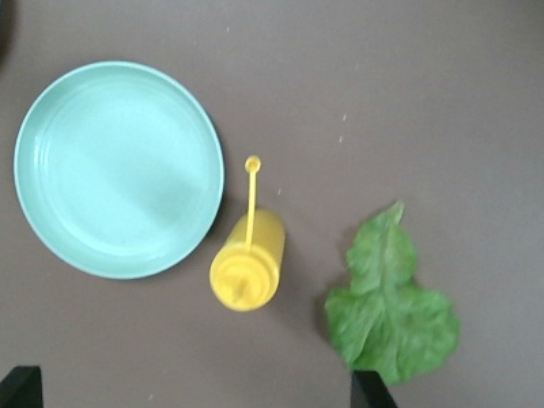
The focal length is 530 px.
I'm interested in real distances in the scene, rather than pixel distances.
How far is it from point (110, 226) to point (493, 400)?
0.401 m

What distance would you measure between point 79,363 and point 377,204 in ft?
1.114

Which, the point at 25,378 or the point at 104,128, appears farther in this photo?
the point at 104,128

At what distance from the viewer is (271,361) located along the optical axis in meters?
0.522

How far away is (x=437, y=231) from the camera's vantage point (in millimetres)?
494

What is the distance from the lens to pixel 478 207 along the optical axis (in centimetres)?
48.9

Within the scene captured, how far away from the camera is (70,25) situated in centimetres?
47.7

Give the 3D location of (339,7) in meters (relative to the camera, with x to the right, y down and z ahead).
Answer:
(0.059, -0.174, 0.465)

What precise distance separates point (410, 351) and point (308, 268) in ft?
0.398

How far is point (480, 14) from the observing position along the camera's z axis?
0.462m

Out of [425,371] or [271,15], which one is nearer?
[271,15]

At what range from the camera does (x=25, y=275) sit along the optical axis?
1.705 ft

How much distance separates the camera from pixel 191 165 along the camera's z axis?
484mm

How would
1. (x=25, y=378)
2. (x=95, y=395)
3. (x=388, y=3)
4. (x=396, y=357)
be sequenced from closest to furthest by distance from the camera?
(x=25, y=378)
(x=388, y=3)
(x=396, y=357)
(x=95, y=395)

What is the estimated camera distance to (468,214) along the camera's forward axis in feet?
1.608

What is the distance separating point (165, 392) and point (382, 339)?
22.4cm

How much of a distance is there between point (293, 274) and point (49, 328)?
0.256 meters

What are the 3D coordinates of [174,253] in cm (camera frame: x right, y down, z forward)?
(-9.0, 4.6, 48.4)

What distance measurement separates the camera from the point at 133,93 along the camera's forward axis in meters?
0.474

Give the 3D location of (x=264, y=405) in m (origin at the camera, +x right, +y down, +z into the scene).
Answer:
(-0.008, 0.201, 0.530)

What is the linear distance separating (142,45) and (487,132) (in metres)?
0.322

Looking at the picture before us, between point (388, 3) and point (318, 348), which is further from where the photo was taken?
point (318, 348)

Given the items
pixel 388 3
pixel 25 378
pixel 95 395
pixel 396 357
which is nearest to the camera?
pixel 25 378
